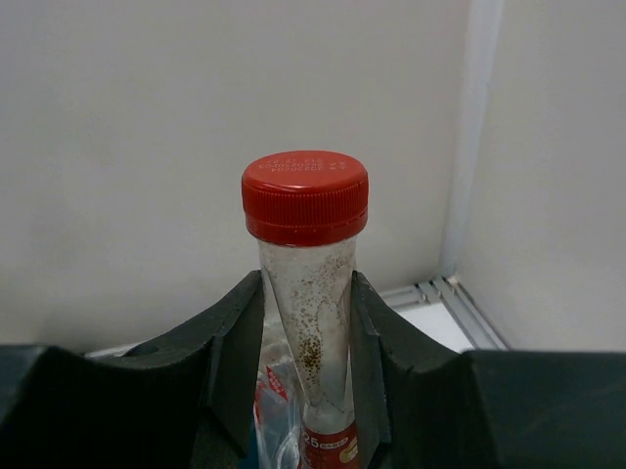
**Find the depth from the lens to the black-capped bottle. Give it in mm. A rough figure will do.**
Can't see any black-capped bottle

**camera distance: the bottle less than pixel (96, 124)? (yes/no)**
Yes

